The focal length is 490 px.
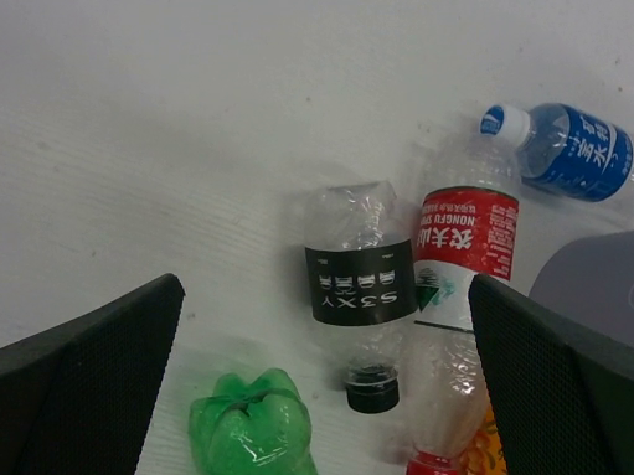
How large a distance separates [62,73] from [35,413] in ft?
0.750

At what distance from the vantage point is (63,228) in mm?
258

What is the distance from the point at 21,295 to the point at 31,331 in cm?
1.9

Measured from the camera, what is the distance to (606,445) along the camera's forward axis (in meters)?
0.070

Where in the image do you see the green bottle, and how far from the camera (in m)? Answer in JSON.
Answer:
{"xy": [257, 448], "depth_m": 0.230}

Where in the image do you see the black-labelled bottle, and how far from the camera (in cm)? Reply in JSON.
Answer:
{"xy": [361, 285], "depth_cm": 25.8}

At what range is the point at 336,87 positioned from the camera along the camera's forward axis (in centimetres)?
32.2

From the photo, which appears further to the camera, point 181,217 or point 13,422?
point 181,217

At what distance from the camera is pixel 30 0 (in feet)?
0.843

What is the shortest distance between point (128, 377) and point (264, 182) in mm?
193

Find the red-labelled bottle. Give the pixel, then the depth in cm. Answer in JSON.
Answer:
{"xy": [464, 251], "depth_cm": 28.6}

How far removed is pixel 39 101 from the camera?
0.257 m

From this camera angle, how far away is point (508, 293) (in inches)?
4.73

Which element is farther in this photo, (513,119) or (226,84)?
(513,119)

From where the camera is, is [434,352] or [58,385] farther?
[434,352]

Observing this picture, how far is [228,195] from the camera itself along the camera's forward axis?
0.956ft

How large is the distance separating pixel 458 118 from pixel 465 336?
17.0 centimetres

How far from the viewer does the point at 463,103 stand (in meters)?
0.363

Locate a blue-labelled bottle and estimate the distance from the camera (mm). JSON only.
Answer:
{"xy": [584, 154], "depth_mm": 328}

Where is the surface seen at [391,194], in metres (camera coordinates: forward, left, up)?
(0.276, -0.043, 0.025)

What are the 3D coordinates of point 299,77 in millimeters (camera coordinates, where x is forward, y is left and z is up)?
(312, 11, 104)
